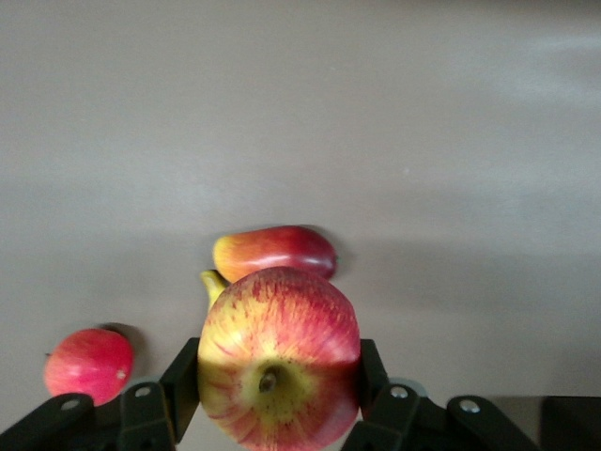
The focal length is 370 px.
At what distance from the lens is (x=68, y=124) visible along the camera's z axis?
395 millimetres

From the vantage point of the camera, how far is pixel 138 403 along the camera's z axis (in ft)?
0.350

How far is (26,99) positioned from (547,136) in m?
0.553

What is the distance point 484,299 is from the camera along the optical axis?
1.258ft

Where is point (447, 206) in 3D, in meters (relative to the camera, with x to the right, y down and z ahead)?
(0.150, -0.024, 0.377)

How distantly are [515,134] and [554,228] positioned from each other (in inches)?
4.15

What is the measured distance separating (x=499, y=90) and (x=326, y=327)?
13.64 inches

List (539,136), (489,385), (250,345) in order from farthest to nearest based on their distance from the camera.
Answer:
(489,385), (539,136), (250,345)

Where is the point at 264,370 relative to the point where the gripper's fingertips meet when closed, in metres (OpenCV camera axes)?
(-0.004, -0.011, -0.033)

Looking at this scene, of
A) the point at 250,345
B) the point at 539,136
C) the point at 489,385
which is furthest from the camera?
the point at 489,385

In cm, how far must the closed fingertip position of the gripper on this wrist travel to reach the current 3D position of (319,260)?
18.4

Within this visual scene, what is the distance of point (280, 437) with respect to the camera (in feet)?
0.429

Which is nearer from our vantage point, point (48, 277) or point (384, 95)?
point (384, 95)

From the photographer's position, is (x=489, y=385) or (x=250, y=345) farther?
(x=489, y=385)

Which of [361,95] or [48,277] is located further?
[48,277]

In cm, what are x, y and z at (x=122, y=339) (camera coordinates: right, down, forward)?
(-19.4, 11.8, 38.8)

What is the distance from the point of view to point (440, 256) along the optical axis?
1.254 feet

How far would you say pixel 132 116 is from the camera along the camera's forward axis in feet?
1.278

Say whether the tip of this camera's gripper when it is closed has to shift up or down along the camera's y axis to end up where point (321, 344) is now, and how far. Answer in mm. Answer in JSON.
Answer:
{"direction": "up", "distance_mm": 21}

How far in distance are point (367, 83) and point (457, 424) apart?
0.340 metres

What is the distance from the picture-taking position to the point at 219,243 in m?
0.359

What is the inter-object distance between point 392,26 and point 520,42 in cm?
12.8

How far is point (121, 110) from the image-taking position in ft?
1.279

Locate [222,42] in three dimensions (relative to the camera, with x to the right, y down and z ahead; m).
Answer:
(-0.085, -0.195, 0.377)

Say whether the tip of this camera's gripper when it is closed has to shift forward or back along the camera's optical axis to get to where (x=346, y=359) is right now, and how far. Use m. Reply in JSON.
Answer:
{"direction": "back", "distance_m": 0.029}

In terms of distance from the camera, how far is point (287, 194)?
38.6cm

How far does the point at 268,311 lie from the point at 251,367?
0.021 m
